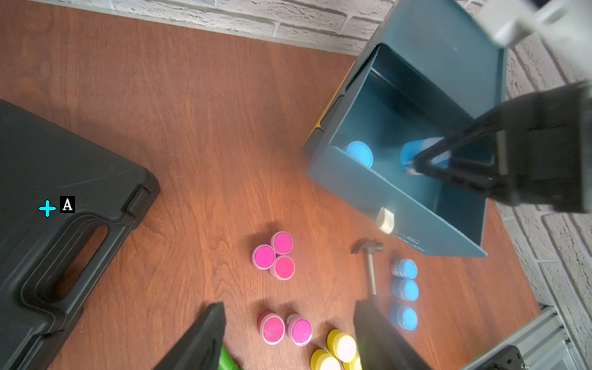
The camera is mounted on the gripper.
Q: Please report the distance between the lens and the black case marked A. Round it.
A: 22 centimetres
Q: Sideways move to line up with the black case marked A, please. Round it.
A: 26 centimetres to the left
